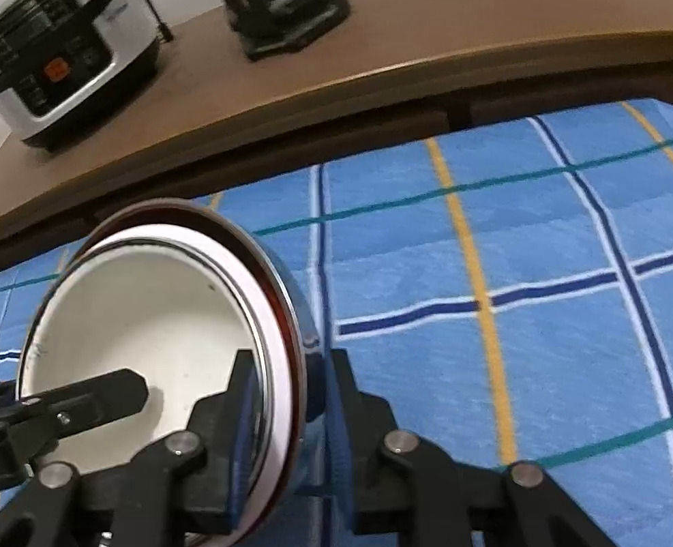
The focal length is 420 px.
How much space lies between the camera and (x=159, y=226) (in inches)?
5.25

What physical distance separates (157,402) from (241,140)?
0.206m

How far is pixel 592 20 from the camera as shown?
0.235 metres

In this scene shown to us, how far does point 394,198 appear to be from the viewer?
246mm

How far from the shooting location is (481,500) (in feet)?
0.233

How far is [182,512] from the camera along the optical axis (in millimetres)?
63

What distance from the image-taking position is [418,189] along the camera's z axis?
244mm

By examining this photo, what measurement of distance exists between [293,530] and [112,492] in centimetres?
11.4

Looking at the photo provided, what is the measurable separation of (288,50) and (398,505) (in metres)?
0.342

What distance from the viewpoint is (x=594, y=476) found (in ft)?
0.427

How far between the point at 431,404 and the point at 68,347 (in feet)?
0.507

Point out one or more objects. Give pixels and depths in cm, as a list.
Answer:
- white enamel bowl (142,331): 15.6 cm
- rice cooker (54,44): 28.1 cm

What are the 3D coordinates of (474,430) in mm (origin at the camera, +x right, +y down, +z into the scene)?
(59, 65, 159)

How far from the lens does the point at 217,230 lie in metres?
0.126

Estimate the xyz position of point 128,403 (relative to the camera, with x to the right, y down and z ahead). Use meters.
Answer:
(-0.079, 0.052, 0.142)

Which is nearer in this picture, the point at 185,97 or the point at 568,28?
the point at 568,28

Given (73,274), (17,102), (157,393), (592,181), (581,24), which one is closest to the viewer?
(73,274)

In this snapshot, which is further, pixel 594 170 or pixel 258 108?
pixel 258 108
